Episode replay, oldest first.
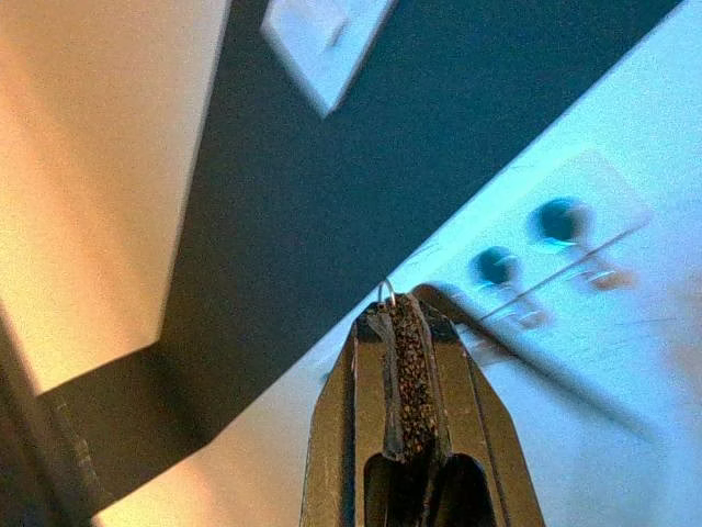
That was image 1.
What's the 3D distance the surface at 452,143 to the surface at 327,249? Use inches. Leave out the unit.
5.0
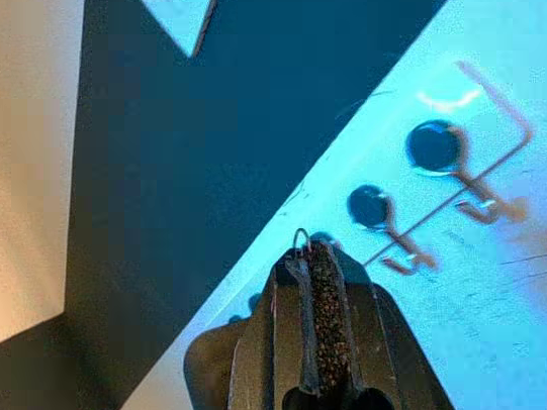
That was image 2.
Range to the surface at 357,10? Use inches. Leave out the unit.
6.2
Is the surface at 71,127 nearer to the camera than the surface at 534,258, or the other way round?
surface at 534,258
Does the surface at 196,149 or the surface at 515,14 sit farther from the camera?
surface at 196,149
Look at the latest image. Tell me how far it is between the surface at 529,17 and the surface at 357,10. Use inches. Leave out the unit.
2.3
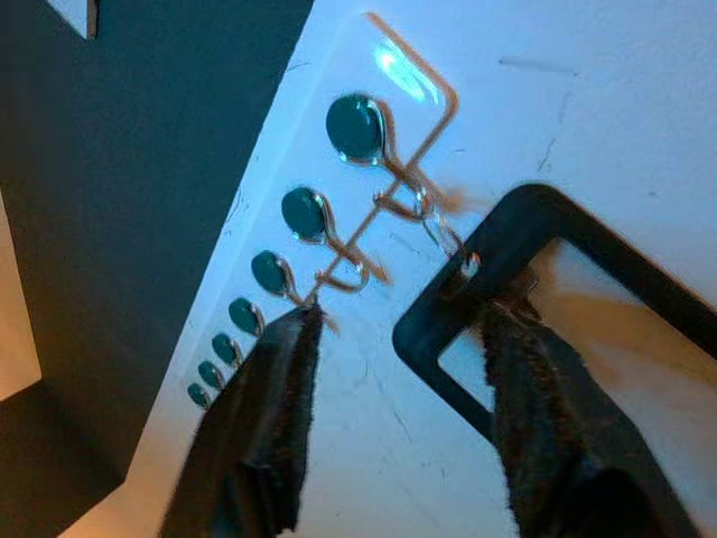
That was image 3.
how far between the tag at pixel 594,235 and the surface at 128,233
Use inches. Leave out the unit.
9.8
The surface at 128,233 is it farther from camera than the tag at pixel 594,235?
yes
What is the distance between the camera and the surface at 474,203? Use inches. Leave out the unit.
4.8
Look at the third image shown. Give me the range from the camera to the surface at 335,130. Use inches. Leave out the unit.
5.4
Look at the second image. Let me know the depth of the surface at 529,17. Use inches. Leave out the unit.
4.8
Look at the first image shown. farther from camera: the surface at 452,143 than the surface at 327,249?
no
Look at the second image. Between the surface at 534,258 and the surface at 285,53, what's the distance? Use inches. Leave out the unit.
5.1
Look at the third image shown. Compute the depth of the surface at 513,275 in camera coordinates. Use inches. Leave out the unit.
4.7
